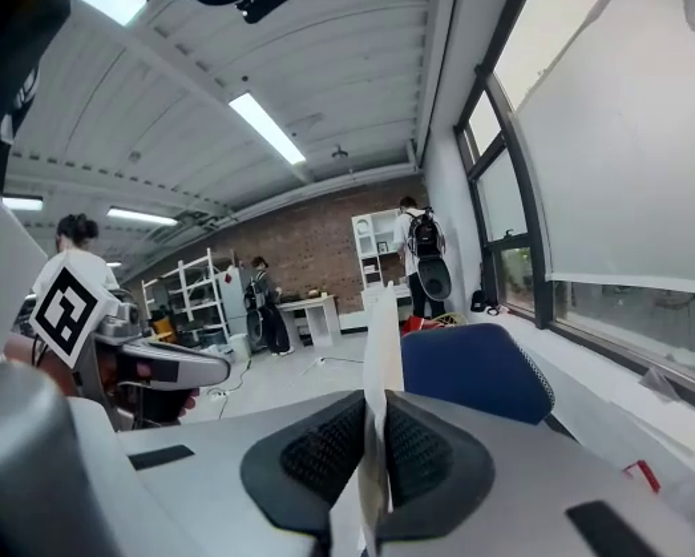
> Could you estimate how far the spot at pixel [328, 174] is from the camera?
3.56 meters.
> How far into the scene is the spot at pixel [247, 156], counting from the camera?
2.57 meters.
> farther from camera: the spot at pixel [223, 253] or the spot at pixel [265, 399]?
The spot at pixel [223, 253].
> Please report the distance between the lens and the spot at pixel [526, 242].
1.24 meters.
